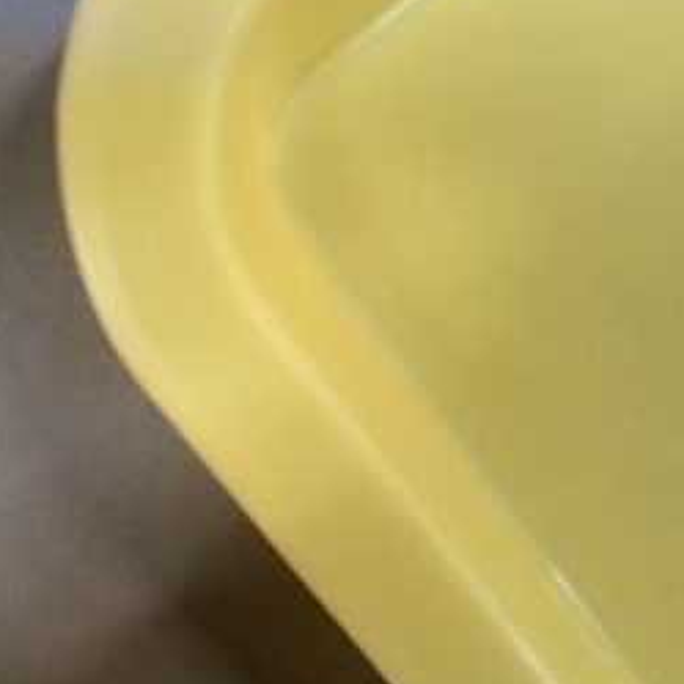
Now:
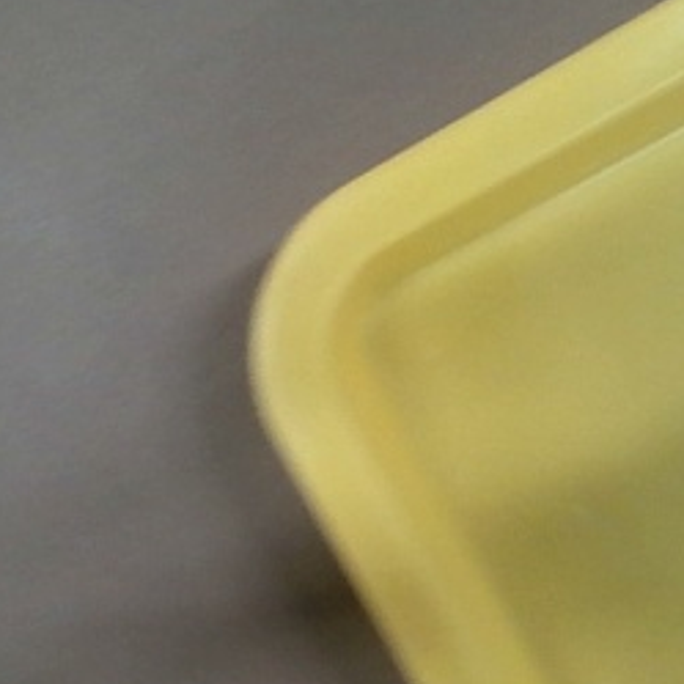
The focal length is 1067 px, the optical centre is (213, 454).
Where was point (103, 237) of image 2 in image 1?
out of view
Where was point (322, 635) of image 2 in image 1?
out of view
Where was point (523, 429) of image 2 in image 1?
[582, 304]
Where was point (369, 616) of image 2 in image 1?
[365, 677]
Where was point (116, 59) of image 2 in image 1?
out of view
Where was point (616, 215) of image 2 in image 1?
out of view
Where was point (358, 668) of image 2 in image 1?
out of view
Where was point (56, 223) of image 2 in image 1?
out of view
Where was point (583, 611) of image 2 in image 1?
out of view
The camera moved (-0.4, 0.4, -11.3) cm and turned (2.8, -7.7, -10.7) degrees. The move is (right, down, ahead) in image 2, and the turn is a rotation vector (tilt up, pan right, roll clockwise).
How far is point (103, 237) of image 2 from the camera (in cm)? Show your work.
Same point in image 1: out of view, so can't triangulate
Depth ≈ 23.9 cm
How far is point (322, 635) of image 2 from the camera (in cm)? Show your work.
Same point in image 1: out of view, so can't triangulate
Depth ≈ 25.1 cm
